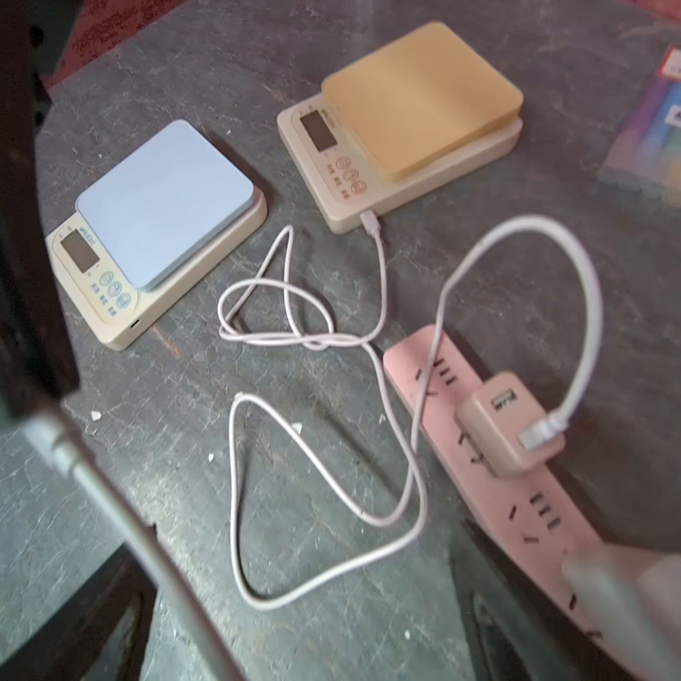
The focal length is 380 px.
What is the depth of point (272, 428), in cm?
27.1
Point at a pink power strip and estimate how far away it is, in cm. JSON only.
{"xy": [524, 509], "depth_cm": 20.3}
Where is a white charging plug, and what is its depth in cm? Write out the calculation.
Location: (497, 415)
Edges: (477, 449), (539, 404)
Size in the image = sqrt((539 - 477)^2 + (449 - 404)^2) = 77 px
Real size ≈ 3.8 cm
Depth = focal length * real size / size in the image = 380 * 3.8 / 77 = 18.8 cm
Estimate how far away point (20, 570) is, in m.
0.264
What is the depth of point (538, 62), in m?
0.355
